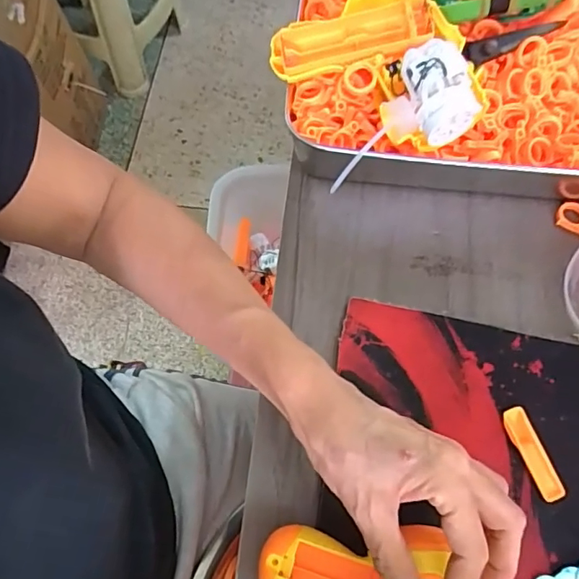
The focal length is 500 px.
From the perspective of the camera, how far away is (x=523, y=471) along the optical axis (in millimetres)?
333

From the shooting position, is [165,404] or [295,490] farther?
[165,404]

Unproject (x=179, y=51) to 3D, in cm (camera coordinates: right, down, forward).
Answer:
(-33.1, -69.5, 157.2)

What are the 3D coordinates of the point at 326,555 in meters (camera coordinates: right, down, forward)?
(0.022, 0.161, 0.287)

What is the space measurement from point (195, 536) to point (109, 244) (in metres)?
0.262

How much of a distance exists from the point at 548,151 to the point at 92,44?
1.288 meters

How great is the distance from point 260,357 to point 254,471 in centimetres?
10.4

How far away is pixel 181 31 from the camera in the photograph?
1617mm

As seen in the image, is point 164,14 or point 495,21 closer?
point 495,21

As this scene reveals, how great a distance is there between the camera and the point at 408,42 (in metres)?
0.390

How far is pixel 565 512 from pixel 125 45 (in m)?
1.410

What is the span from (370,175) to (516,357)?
0.186 m

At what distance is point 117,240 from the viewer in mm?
316

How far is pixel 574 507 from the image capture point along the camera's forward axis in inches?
12.79

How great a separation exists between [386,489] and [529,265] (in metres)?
0.251

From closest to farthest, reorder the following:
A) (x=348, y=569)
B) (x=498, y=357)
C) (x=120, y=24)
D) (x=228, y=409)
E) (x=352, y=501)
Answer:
1. (x=352, y=501)
2. (x=348, y=569)
3. (x=498, y=357)
4. (x=228, y=409)
5. (x=120, y=24)

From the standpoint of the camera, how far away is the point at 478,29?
455mm

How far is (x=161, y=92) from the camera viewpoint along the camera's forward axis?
1.471 metres

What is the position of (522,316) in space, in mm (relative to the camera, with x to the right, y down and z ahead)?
(176, 23, 387)

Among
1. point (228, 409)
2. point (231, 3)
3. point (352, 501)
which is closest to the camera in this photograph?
point (352, 501)

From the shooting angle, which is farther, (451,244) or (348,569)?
(451,244)

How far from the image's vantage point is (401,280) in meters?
0.401

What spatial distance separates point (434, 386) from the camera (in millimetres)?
362
